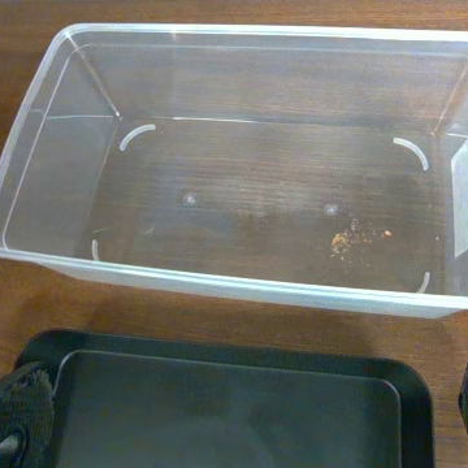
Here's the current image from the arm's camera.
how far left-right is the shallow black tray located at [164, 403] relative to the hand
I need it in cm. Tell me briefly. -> Just about 6.9 centimetres left.
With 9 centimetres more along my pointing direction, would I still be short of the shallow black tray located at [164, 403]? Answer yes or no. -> Yes.
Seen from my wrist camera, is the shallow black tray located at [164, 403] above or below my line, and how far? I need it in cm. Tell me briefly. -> 16.9 centimetres down relative to the gripper axis.
